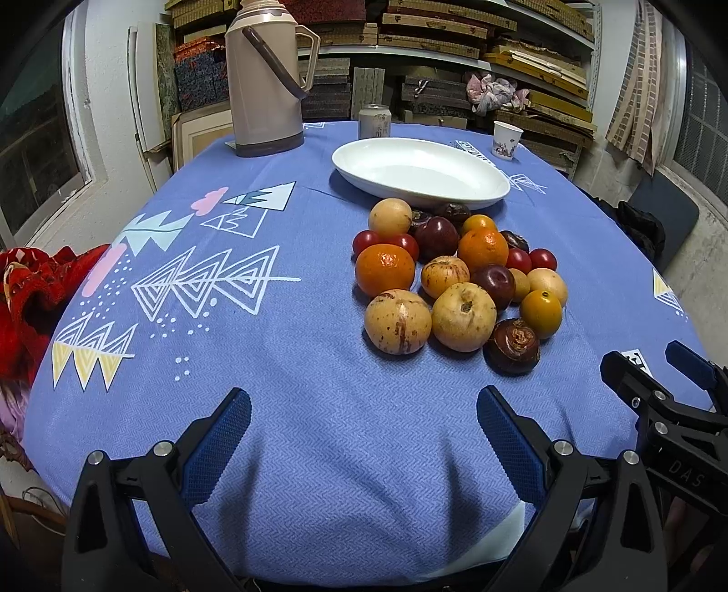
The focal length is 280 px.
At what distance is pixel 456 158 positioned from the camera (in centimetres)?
41.7

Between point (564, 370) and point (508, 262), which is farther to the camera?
point (508, 262)

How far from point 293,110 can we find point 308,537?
0.638m

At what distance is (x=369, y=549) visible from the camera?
0.102 meters

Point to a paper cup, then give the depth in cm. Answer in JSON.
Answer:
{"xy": [507, 140], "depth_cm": 48.9}

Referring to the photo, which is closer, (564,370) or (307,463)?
(307,463)

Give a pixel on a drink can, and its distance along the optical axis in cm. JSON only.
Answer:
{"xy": [375, 121], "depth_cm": 44.4}

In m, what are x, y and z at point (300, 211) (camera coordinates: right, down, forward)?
(-0.077, -0.118, 0.314)

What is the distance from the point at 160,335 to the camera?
18.7 cm

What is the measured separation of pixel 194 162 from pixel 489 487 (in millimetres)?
720

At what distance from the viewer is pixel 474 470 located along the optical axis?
0.428 feet

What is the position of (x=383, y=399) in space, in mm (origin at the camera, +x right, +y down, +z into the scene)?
(11, 54, 164)

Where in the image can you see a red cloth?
[32,296]

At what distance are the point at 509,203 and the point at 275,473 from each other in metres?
0.429

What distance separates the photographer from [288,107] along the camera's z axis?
0.436 m

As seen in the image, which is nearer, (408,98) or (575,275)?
(575,275)

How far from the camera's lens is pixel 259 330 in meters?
0.196

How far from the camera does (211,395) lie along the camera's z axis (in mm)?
158

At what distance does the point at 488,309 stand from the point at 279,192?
1.030ft

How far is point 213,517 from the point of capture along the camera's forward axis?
0.105 m

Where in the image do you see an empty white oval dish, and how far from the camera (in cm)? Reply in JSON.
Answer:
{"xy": [420, 170], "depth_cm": 40.1}

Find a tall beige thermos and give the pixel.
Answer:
(266, 77)
